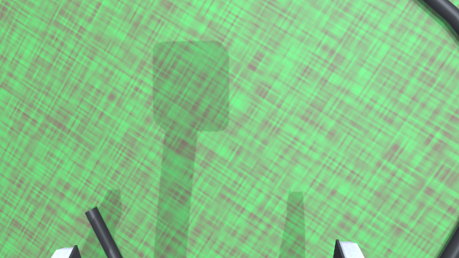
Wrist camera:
(1) Forward gap along the gripper's pointing direction between gripper tips and the spot at pixel 44,183?
Solution: 70 millimetres
(2) Camera view: the spot at pixel 24,221 left or right of the gripper?
Solution: Left
(3) Horizontal alignment with the spot at pixel 44,183 requires moving which way, left or right?
Solution: Left
(4) What is the fingertip distance to the spot at pixel 107,31?
Solution: 122 millimetres
